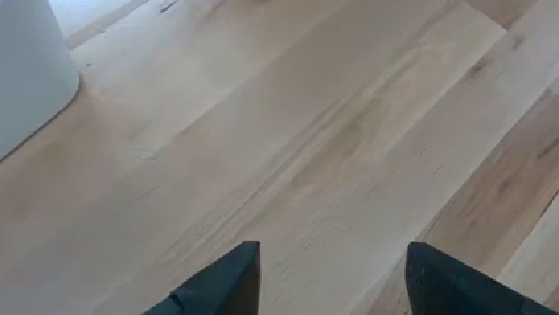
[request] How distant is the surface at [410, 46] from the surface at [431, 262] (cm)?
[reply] I'd say 22.1 centimeters.
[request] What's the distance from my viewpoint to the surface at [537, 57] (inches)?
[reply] About 11.1 inches.
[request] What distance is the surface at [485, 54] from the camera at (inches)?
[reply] Roughly 11.1 inches from the viewpoint.
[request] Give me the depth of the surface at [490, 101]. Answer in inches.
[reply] Roughly 10.4 inches from the viewpoint.
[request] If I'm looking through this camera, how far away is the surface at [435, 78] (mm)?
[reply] Looks like 271 millimeters.
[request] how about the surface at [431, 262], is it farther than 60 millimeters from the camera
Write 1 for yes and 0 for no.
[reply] 1
